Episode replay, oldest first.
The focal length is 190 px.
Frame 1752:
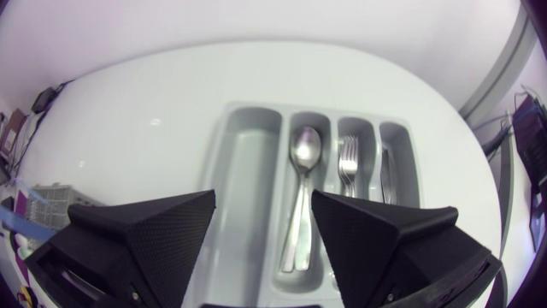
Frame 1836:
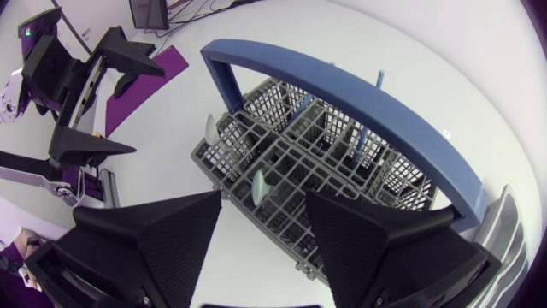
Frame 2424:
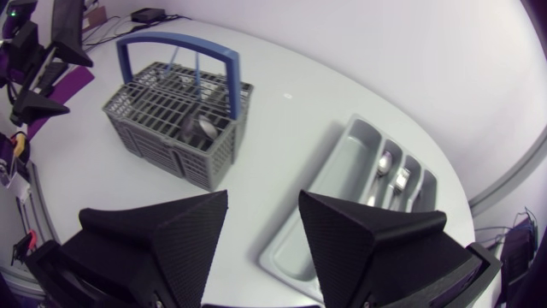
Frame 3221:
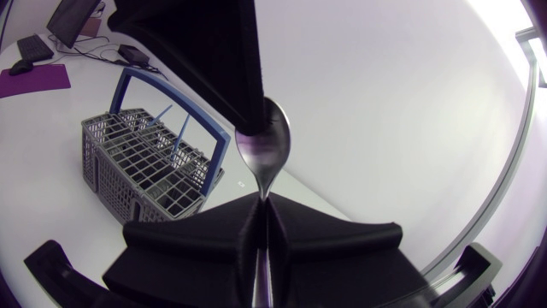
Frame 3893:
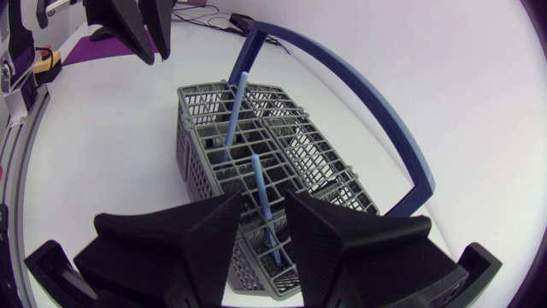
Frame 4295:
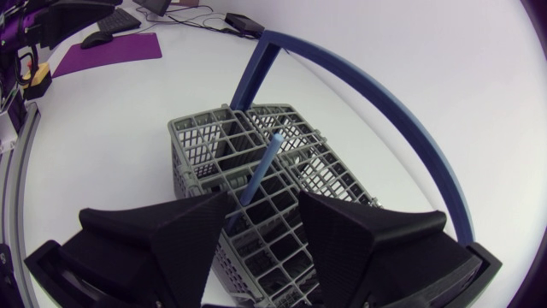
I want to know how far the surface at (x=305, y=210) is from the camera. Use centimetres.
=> around 10.6cm
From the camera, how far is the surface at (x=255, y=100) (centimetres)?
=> around 44.3cm
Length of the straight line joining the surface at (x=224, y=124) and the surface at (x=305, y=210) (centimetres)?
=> around 10.6cm
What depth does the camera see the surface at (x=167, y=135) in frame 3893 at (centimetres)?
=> around 28.9cm
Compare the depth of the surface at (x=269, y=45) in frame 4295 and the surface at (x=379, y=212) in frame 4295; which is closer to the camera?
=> the surface at (x=379, y=212) in frame 4295
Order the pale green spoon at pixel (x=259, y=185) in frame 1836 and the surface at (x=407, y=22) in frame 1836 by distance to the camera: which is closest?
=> the pale green spoon at pixel (x=259, y=185) in frame 1836
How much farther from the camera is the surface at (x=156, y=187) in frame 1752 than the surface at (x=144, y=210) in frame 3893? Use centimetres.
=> 7.4cm
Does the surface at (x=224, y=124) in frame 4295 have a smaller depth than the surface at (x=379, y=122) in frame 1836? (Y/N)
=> N
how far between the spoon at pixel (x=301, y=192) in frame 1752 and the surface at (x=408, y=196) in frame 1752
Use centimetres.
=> around 15.7cm
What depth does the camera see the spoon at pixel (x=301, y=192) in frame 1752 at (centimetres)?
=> around 25.4cm
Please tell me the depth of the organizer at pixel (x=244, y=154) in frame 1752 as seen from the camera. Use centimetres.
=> around 29.2cm
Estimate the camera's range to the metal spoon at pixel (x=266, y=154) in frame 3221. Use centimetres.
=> around 9.4cm
